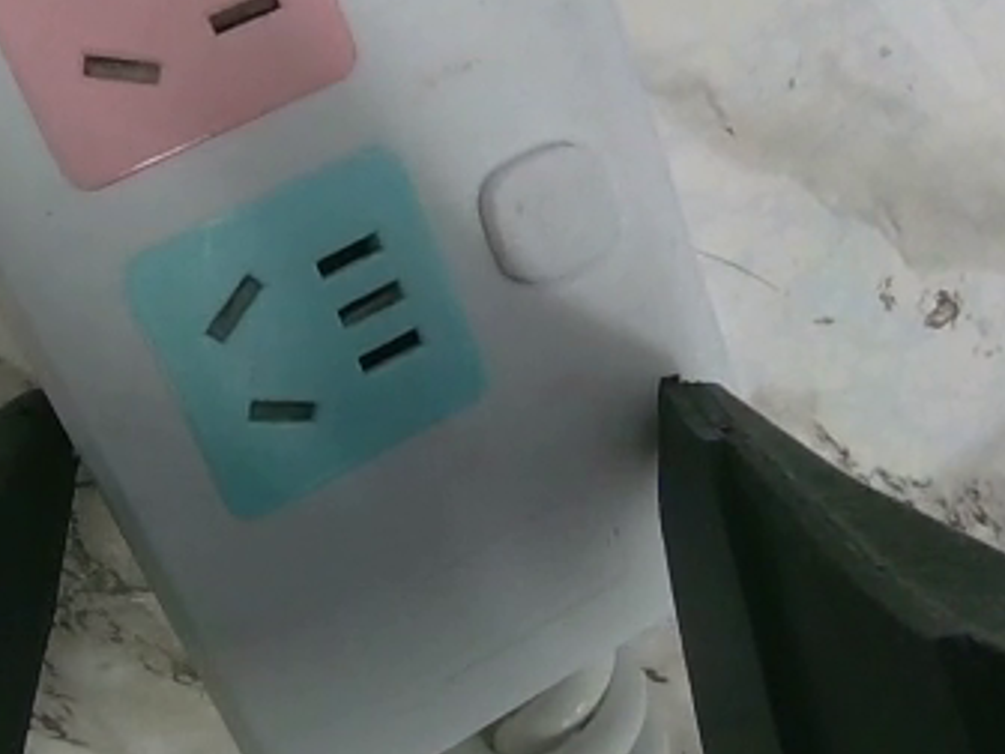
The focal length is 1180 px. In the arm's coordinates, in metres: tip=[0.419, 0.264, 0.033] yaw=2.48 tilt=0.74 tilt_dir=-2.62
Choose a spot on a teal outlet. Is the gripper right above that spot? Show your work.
Teal outlet: pixel (303, 318)
Where the gripper would land: (382, 413)
Offset right in the image: about -0.013 m
Offset up in the image: about 0.017 m
Image right, in the arm's axes = (cos(yaw), sin(yaw)) = (cos(2.48), sin(2.48)) = (-0.789, 0.614)
Image up, in the arm's axes = (-sin(yaw), cos(yaw)) = (-0.614, -0.789)
Move = offset right * image right + offset up * image up = -0.013 * (-0.789, 0.614) + 0.017 * (-0.614, -0.789) = (0.000, -0.021) m
Goal = tip + move = (0.419, 0.264) + (0.000, -0.021) = (0.419, 0.243) m
Distance to move = sqrt(0.000^2 + (-0.021)^2) = 0.021 m
Lined up (within 0.02 m)? 0.021 >= 0.02, so no
